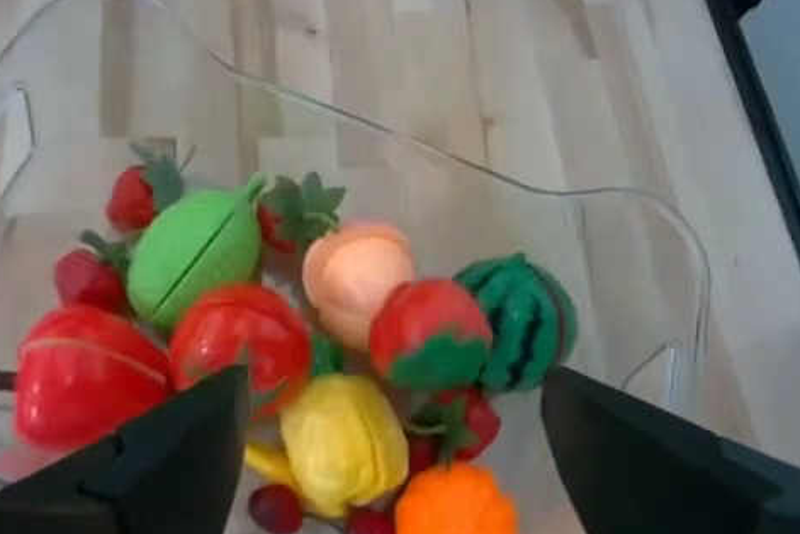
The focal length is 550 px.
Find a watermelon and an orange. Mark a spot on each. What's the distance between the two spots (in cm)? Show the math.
Watermelon: at (522, 317), depth ≈ 22.7 cm
Orange: at (454, 528), depth ≈ 21.7 cm
Offset in the image plane ≈ 8.8 cm
Depth offset = 22.7 - 21.7 = 1.0 cm
Total distance = sqrt(offset in the image plane^2 + depth offset^2) = sqrt(8.8^2 + 1.0^2) = 8.9 cm
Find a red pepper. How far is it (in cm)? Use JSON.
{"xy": [87, 373], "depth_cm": 20.4}
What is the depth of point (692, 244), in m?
0.323
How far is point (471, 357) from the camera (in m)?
0.224
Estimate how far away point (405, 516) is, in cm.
22.3
